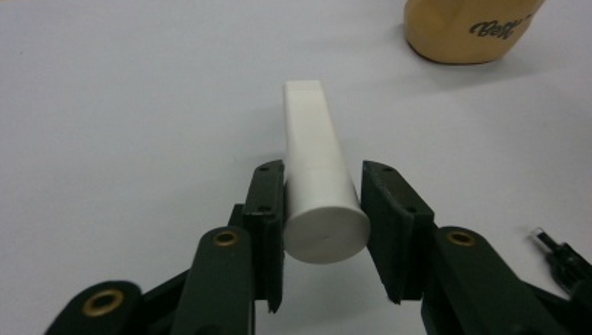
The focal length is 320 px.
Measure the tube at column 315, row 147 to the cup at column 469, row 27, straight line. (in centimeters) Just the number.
17.1
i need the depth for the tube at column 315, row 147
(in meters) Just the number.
0.102
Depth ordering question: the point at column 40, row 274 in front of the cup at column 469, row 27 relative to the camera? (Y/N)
Y
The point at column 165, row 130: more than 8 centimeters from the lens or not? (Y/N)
Y
